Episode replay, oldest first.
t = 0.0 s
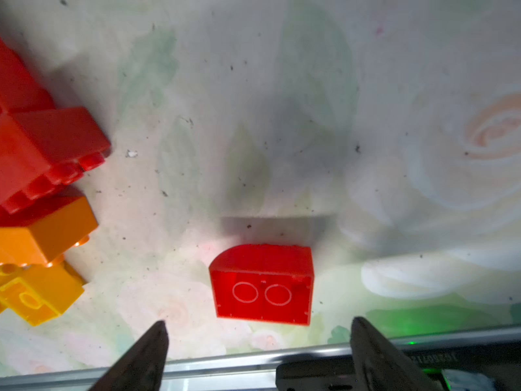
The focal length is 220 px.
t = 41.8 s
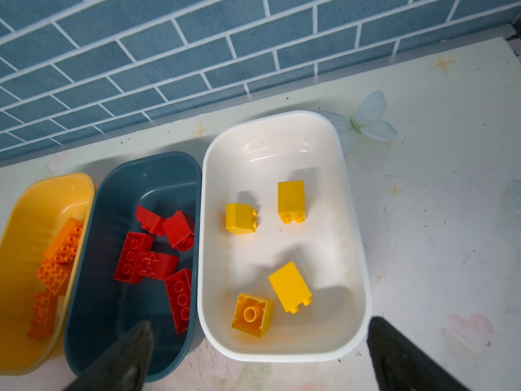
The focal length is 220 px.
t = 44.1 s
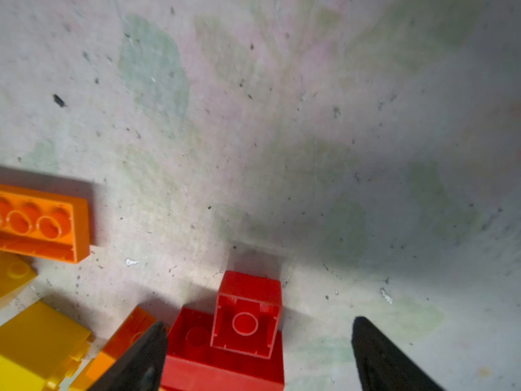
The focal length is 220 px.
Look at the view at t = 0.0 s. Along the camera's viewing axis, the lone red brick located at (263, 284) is ten centimetres out.
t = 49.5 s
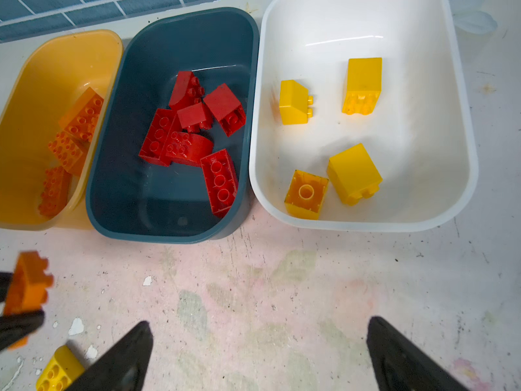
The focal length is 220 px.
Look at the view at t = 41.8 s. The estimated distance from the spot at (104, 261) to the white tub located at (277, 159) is twenty-eight centimetres.
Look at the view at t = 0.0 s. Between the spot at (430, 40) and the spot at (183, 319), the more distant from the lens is the spot at (183, 319).
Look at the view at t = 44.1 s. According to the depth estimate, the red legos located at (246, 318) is eleven centimetres from the camera.
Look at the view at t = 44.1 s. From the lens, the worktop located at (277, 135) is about eleven centimetres away.
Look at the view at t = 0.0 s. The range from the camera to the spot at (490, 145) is nine centimetres.
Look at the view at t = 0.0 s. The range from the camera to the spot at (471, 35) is eight centimetres.
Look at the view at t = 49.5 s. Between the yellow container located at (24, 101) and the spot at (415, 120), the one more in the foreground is the spot at (415, 120).
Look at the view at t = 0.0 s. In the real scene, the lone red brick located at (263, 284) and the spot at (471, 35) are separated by twelve centimetres, point to point.
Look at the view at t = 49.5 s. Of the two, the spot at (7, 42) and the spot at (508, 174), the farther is the spot at (7, 42).
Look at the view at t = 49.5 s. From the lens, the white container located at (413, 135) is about twenty-three centimetres away.
